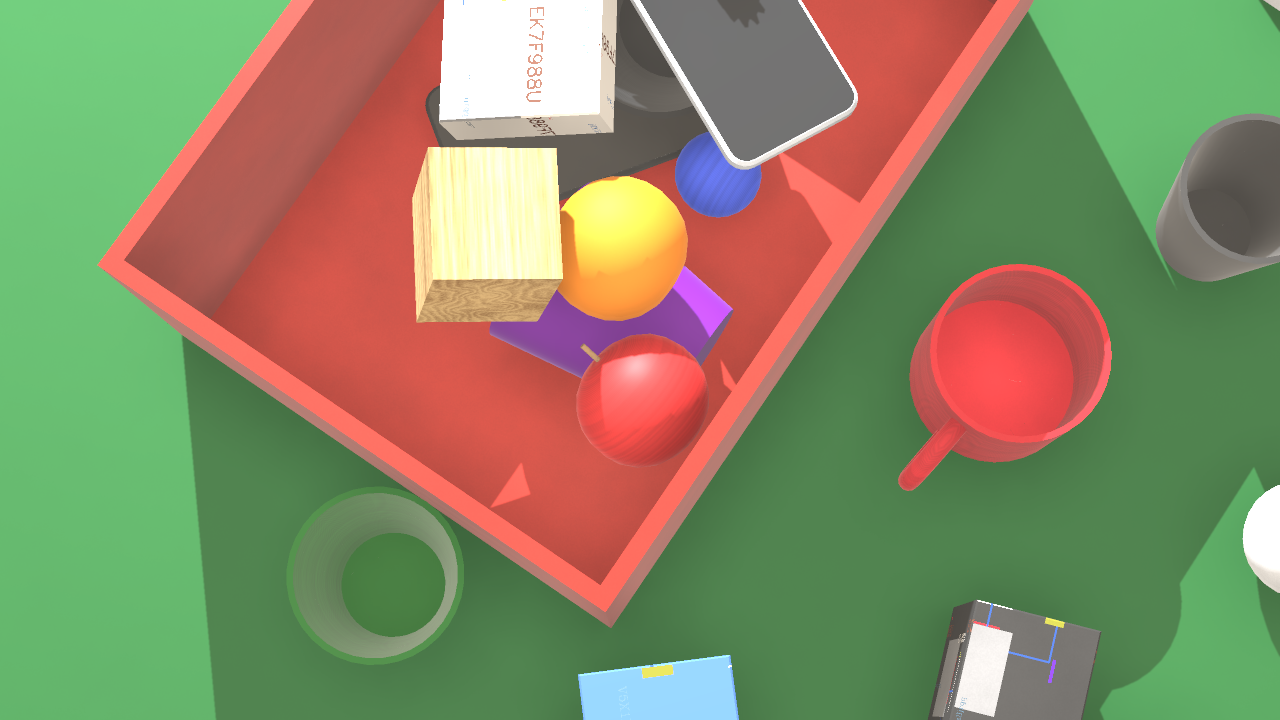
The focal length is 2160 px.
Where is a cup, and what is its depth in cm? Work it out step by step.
Position in the image: (375, 575)
Opposite edges: (375, 487), (375, 664)
Span in the image = 664 − 487 = 177 px
True span ≈ 8.1 cm
Depth = focal length × true span ÷ span in the image = 2160 × 8.1 ÷ 177 = 98.8 cm
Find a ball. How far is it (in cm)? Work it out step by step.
Position in the image: (713, 179)
Opposite edges: (679, 156), (750, 202)
Span in the image = √((750 − 679)² + (202 − 156)²) = 85 px
True span ≈ 4.2 cm
Depth = focal length × true span ÷ span in the image = 2160 × 4.2 ÷ 85 = 106.7 cm
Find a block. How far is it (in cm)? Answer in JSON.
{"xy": [486, 234], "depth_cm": 91.5}
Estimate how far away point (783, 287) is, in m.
1.082
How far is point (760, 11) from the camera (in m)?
0.985
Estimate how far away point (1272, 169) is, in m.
1.040
